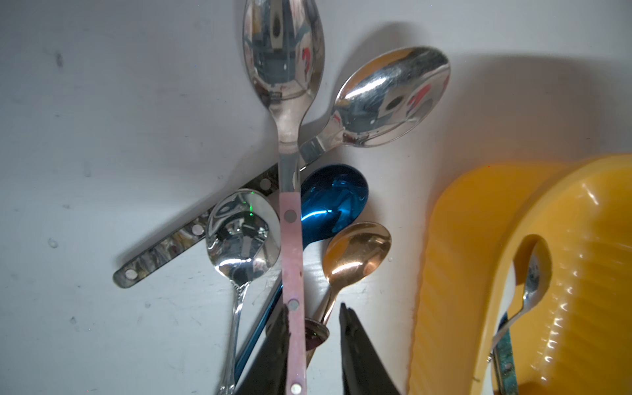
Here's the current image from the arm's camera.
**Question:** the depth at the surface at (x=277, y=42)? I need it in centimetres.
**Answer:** Roughly 10.1 centimetres

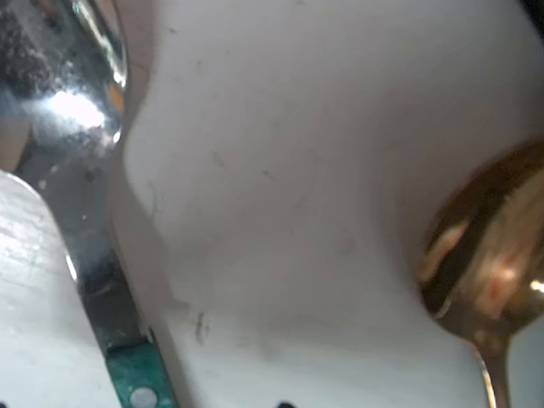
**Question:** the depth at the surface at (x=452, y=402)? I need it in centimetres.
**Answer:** Roughly 13.8 centimetres

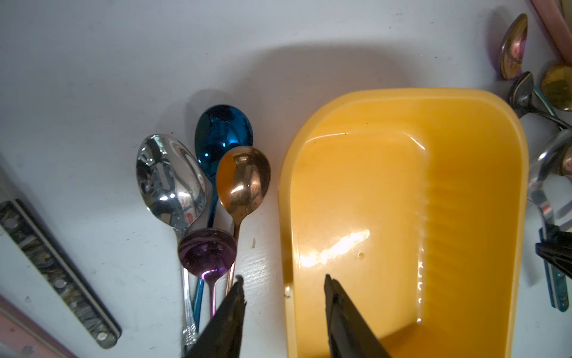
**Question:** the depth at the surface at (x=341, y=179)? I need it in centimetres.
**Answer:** Roughly 17.2 centimetres

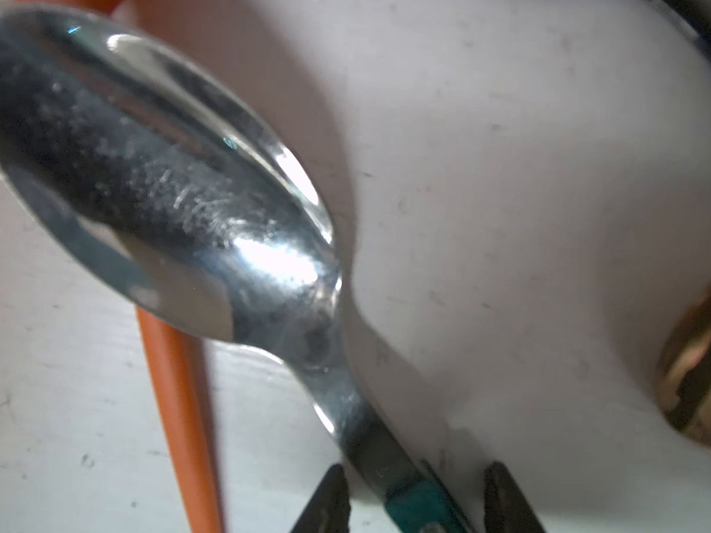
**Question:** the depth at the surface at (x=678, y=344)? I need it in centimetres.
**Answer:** Roughly 6.0 centimetres

